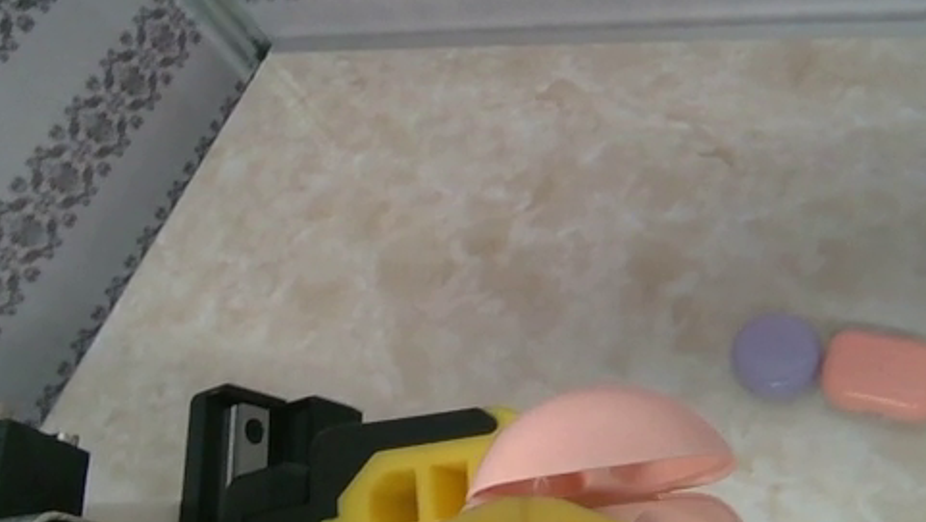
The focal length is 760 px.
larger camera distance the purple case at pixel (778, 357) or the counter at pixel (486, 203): counter
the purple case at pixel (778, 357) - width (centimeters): 4.9
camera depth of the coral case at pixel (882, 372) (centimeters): 40.2
